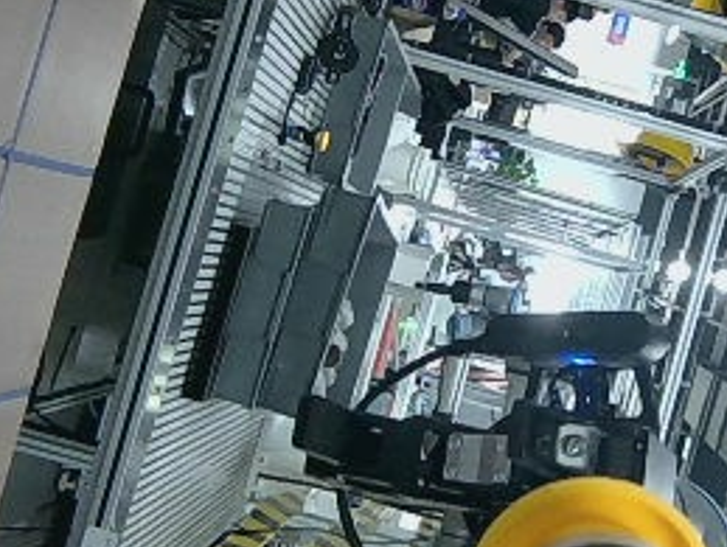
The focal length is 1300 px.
[request] closer one? the point at (341, 105) / the point at (26, 71)
[reply] Depth-wise, of the point at (341, 105) and the point at (26, 71), the nearer is the point at (26, 71).
[request] please estimate depth for the point at (9, 298)
In metres, please.
[reply] Relative to the camera, the point at (9, 298) sits at a depth of 1.30 m.
[request] Tell me whether the point at (85, 158) is closer to the camera than the point at (242, 99).
[reply] yes
